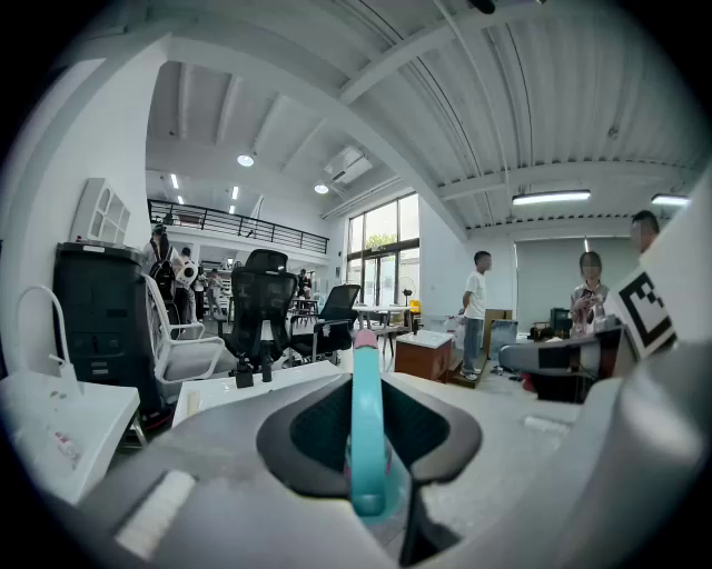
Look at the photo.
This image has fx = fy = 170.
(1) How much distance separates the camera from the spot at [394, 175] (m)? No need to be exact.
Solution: Approx. 4.4 m.
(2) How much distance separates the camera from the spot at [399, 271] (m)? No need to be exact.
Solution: Approx. 4.8 m.
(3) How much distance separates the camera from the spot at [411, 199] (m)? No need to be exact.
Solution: Approx. 4.6 m.
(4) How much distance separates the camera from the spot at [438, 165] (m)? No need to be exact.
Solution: Approx. 1.7 m.
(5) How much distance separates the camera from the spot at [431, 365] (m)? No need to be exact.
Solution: Approx. 1.3 m.
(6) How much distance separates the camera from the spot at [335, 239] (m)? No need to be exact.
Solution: Approx. 6.6 m.
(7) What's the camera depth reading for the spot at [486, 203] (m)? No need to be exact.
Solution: Approx. 2.3 m.
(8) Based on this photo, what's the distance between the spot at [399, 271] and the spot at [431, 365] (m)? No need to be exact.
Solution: Approx. 3.7 m.
